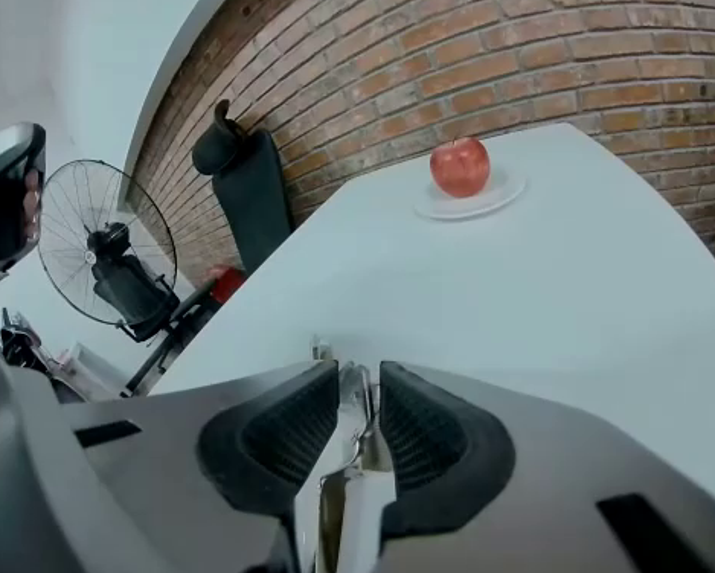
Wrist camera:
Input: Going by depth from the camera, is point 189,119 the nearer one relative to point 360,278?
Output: no
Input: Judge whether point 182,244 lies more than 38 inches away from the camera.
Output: yes
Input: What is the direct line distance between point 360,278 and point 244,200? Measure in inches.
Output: About 27.1 inches.
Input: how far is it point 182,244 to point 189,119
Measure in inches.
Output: Estimated: 48.4 inches.
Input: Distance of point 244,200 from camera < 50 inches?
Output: yes
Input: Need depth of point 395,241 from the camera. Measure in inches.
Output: Close to 11.5 inches.
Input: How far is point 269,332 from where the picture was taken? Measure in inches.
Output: Depth: 10.8 inches.
